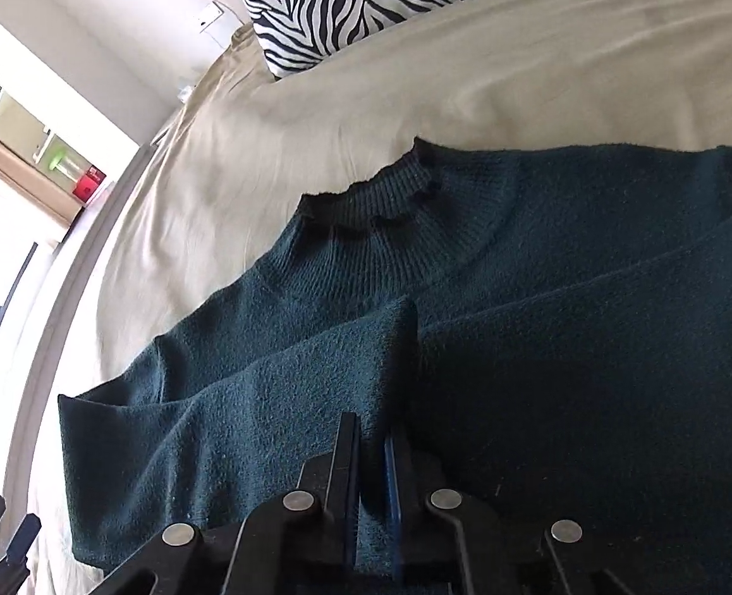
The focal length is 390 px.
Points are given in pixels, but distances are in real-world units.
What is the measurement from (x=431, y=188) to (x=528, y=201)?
2.45 inches

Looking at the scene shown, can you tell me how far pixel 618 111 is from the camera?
0.198 m

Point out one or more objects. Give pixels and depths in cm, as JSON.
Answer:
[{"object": "sweater", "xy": [601, 358], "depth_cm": 13.3}]

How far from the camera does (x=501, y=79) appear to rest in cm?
27.7

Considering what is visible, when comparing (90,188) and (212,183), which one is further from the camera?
(90,188)

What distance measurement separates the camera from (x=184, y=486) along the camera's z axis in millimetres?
193

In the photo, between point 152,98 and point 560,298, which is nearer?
point 560,298

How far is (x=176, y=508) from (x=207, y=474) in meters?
0.037

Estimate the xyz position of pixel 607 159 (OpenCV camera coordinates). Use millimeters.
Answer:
(130, -77, 175)

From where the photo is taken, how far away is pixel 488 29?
35.2cm

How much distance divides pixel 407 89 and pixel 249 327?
26.5 cm

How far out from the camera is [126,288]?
0.489 meters

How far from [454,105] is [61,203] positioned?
2.737 metres

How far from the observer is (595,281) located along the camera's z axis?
15.1 cm

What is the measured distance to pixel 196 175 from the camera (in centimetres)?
54.8

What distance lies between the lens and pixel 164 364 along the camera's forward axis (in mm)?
285

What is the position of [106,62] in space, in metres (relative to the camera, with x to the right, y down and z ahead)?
(-1.562, -1.456, 1.676)

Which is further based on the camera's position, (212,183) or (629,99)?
(212,183)
